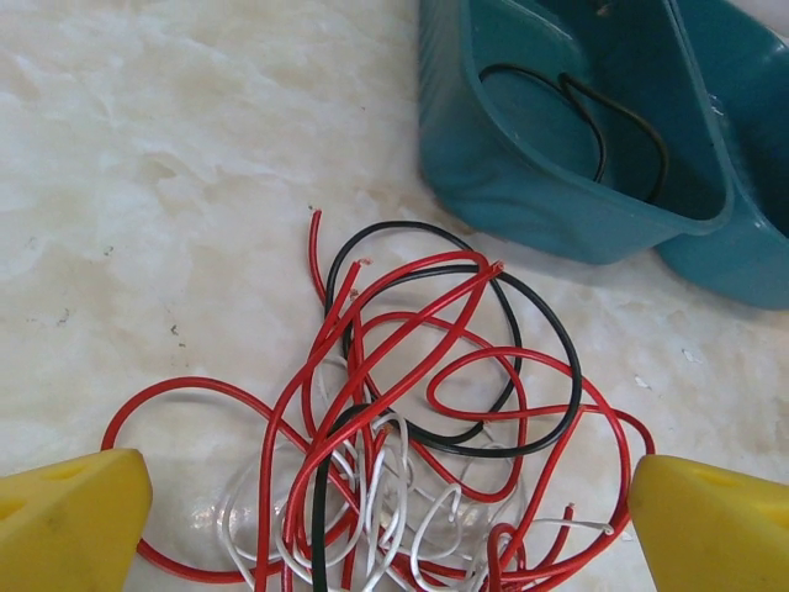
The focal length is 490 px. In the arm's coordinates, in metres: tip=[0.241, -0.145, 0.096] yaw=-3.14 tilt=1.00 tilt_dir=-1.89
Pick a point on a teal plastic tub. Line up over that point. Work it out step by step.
Teal plastic tub: at (508, 154)
Where the gripper would land: (305, 498)
Gap right in the picture ≈ 0.063 m
Gap up in the picture ≈ 0.129 m
Picture right, in the arm's axes = (cos(yaw), sin(yaw)) = (cos(-3.14), sin(-3.14)) = (-1.000, -0.002)
Picture up, in the arm's axes = (-sin(yaw), cos(yaw)) = (0.002, -1.000)
Move = gap right × picture right + gap up × picture up = 0.063 × (-1.000, -0.002) + 0.129 × (0.002, -1.000) = (-0.063, -0.129) m
Goal = tip + move = (0.241, -0.145) + (-0.063, -0.129) = (0.178, -0.274) m
Distance to move = √((-0.063)² + (-0.129)²) = 0.144 m
Lined up to begin with (within 0.02 m)? 0.144 ≥ 0.02, so no
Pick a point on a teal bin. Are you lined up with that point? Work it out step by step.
Teal bin: at (741, 262)
Where the gripper would land: (305, 498)
Gap right in the picture ≈ 0.239 m
Gap up in the picture ≈ 0.135 m
Picture right, in the arm's axes = (cos(yaw), sin(yaw)) = (cos(-3.14), sin(-3.14)) = (-1.000, -0.002)
Picture up, in the arm's axes = (-sin(yaw), cos(yaw)) = (0.002, -1.000)
Move = gap right × picture right + gap up × picture up = 0.239 × (-1.000, -0.002) + 0.135 × (0.002, -1.000) = (-0.239, -0.135) m
Goal = tip + move = (0.241, -0.145) + (-0.239, -0.135) = (0.002, -0.280) m
Distance to move = √((-0.239)² + (-0.135)²) = 0.274 m
Lined up (within 0.02 m)? 0.274 ≥ 0.02, so no
